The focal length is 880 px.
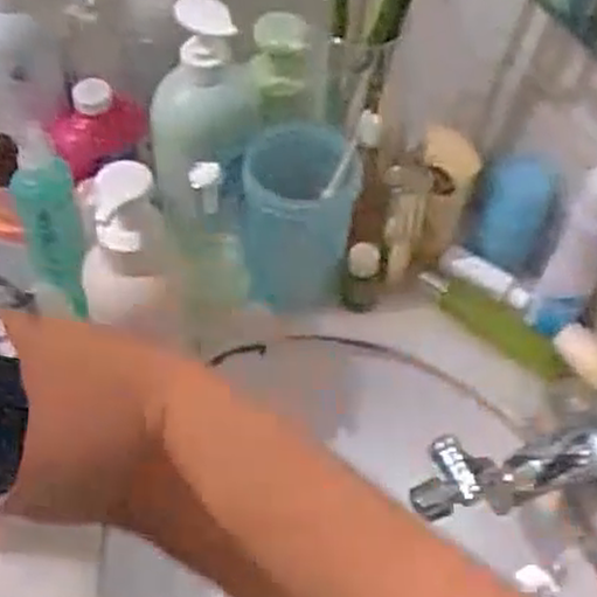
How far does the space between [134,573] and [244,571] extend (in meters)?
0.369

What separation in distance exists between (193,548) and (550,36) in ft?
1.541

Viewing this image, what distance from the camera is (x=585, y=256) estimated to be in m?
0.669

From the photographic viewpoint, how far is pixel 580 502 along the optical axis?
25.85 inches

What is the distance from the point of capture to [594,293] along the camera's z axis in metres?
0.681

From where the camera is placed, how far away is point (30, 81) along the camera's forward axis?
0.670 m

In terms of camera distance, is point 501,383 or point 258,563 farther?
point 501,383

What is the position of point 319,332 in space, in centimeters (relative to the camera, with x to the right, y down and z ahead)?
(1.8, 2.9, 75.4)

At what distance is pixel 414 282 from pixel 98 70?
31.9 centimetres

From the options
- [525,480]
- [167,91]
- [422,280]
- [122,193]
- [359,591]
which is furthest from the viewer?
[422,280]

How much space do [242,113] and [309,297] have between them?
0.538 ft

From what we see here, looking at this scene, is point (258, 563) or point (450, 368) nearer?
point (258, 563)

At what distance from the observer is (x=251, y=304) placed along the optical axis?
0.749 metres

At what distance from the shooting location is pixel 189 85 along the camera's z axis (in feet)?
2.222

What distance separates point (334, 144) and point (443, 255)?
0.477 feet

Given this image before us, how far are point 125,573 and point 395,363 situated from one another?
0.900ft

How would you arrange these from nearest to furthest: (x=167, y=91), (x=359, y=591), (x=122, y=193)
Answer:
(x=359, y=591) → (x=122, y=193) → (x=167, y=91)

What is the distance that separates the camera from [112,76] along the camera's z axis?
716 mm

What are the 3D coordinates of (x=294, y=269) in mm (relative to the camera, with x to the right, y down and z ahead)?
(-3, -24, 729)

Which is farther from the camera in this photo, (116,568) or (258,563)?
(116,568)

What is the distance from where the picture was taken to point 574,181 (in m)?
0.653

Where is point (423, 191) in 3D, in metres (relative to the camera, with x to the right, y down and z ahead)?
(0.101, -0.087, 0.716)

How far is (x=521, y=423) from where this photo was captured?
71.9cm
